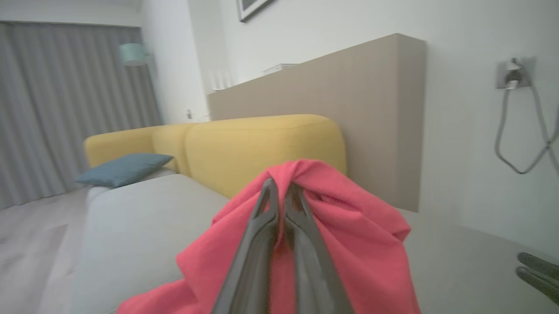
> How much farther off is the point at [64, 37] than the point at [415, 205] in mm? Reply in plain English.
The additional distance from the camera to the point at [64, 37], beyond the point at [415, 205], is 1594 millimeters.
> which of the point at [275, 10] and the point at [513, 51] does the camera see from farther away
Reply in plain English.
Of the two, the point at [275, 10] and the point at [513, 51], the farther is the point at [275, 10].
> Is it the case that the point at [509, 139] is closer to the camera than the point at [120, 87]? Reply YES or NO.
YES
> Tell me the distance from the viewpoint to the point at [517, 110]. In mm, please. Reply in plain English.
In camera coordinates, the point at [517, 110] has a depth of 625 millimeters.
